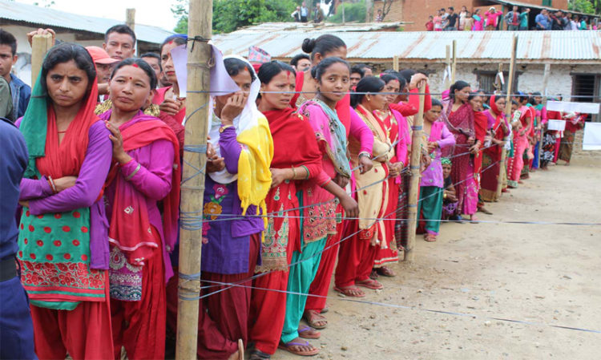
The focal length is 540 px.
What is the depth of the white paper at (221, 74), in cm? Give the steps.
Edges: (211, 45), (235, 91)
True size ≈ 23.9 cm
Size in pixels = √((235 − 211)² + (91 − 45)²) = 52 px
Distance from the camera = focal length × true size ÷ size in pixels = 540 × 23.9 ÷ 52 = 248.2 cm
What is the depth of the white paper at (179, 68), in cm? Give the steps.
Edges: (176, 46), (186, 97)
True size ≈ 23.1 cm
Size in pixels = √((186 − 176)² + (97 − 46)²) = 52 px
Distance from the camera = focal length × true size ÷ size in pixels = 540 × 23.1 ÷ 52 = 239.9 cm
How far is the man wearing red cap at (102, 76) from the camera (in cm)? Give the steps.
Edges: (87, 46), (102, 100)
True size ≈ 37.5 cm
Size in pixels = √((102 − 87)² + (100 − 46)²) = 56 px
Distance from the camera = focal length × true size ÷ size in pixels = 540 × 37.5 ÷ 56 = 361.6 cm
